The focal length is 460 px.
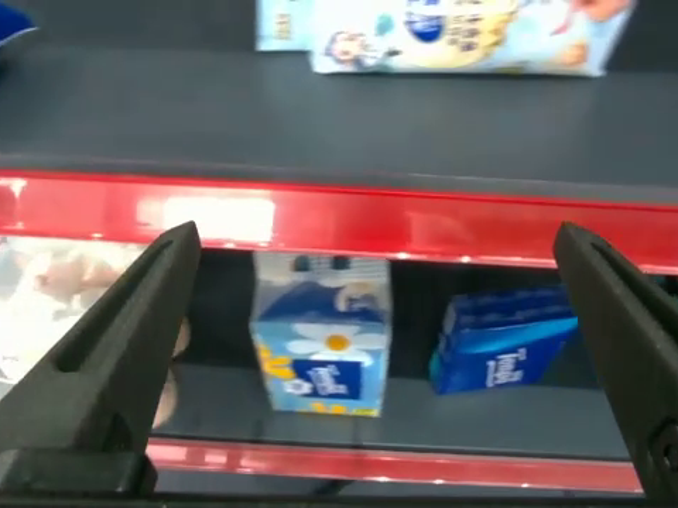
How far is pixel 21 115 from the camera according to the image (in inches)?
11.01

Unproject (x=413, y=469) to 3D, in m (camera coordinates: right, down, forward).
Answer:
(0.092, 0.268, 0.575)

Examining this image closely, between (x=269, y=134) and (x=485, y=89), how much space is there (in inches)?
6.01

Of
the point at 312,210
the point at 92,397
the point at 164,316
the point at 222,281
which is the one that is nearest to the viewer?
the point at 92,397

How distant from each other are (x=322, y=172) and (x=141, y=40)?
0.207 m

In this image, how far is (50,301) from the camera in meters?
0.475

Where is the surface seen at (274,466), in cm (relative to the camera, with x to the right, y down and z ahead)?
(-8.0, 26.5, 57.7)

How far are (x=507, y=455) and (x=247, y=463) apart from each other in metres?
0.320

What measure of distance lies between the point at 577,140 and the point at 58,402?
0.297m

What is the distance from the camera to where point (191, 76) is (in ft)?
1.033

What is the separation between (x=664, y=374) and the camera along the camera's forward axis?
8.0 cm

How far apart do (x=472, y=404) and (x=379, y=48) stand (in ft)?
1.516

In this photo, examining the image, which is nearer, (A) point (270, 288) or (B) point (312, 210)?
(B) point (312, 210)

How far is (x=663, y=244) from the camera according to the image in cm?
25.3

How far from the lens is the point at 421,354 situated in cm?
62.5

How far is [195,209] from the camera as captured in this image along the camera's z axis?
25.0cm

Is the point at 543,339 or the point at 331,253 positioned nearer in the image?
the point at 331,253

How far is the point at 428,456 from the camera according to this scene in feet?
1.860

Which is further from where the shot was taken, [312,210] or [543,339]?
[543,339]

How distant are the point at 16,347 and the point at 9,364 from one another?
34mm

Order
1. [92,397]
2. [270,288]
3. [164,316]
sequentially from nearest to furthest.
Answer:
[92,397] < [164,316] < [270,288]

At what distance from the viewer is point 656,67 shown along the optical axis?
0.355 metres

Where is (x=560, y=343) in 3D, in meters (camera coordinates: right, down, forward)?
(0.256, 0.105, 0.538)
